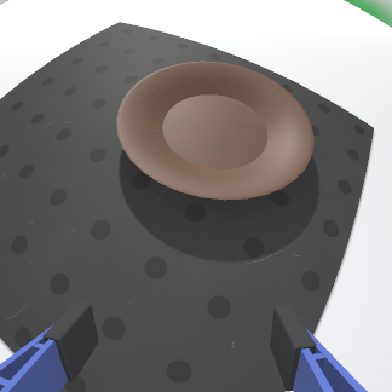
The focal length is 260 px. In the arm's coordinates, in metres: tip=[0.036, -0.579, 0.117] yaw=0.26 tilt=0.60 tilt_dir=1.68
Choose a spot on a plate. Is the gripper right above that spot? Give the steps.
Plate: pixel (215, 131)
Spot straight below the gripper: (180, 331)
Gap right in the image ≈ 0.019 m
Gap up in the image ≈ 0.135 m
Image right, in the arm's axes = (cos(yaw), sin(yaw)) = (cos(0.26), sin(0.26)) = (0.966, 0.257)
Image up, in the arm's axes = (-sin(yaw), cos(yaw)) = (-0.257, 0.966)
Move = gap right × image right + gap up × image up = 0.019 × (0.966, 0.257) + 0.135 × (-0.257, 0.966) = (-0.016, 0.135) m
Target = tip + move = (0.036, -0.579) + (-0.016, 0.135) = (0.020, -0.444) m
Length of the move = √((-0.016)² + 0.135²) = 0.136 m
Lined up (within 0.02 m)? 0.136 ≥ 0.02, so no
